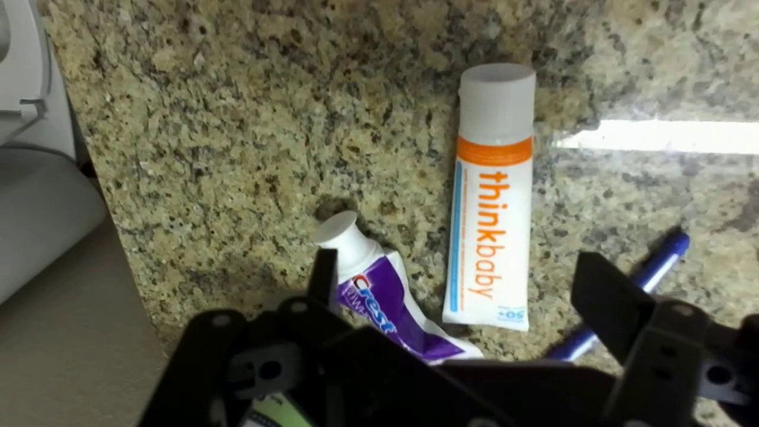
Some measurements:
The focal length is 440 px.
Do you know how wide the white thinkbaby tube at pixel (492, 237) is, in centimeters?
4.0cm.

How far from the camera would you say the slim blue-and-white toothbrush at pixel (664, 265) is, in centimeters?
23.0cm.

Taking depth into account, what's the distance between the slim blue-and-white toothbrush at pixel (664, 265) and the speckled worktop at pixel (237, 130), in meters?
0.258m.

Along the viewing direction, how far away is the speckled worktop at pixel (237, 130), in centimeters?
27.6cm.

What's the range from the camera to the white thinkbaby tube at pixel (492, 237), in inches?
9.2in.

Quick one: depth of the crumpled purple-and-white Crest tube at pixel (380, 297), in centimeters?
26.2cm.

